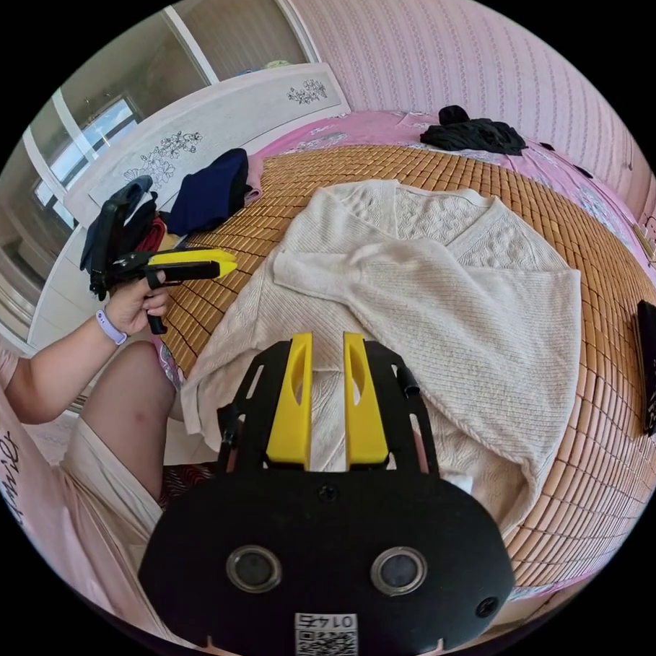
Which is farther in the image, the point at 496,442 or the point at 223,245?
the point at 223,245

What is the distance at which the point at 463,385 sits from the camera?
0.16 metres

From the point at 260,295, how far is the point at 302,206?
24.2 centimetres

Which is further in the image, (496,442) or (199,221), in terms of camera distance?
(199,221)

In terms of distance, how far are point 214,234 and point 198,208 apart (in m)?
0.09

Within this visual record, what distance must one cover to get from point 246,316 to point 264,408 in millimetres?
214

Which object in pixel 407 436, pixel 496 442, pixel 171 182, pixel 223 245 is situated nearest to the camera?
pixel 407 436

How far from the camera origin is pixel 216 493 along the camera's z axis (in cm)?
4.0

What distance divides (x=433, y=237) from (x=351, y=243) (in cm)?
12.2

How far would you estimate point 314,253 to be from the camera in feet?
0.94

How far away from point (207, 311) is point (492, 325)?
1.319 feet

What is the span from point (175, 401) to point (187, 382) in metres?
0.24

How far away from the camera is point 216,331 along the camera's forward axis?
0.854ft

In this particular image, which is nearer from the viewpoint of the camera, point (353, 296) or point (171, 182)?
point (353, 296)

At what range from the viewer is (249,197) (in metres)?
0.47

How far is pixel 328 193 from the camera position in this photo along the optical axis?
0.33 meters

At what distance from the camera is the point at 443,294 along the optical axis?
207 mm

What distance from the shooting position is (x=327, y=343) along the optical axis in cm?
21.3

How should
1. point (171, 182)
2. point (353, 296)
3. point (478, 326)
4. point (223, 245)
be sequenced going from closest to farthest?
point (478, 326)
point (353, 296)
point (223, 245)
point (171, 182)

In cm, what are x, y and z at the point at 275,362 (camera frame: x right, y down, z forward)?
(-2.5, 1.6, 9.3)

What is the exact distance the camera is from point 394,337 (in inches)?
7.76

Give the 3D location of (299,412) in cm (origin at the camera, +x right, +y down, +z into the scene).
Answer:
(-1.1, 3.1, 7.1)

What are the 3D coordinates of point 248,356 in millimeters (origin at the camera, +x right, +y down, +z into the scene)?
(-96, 35, 235)
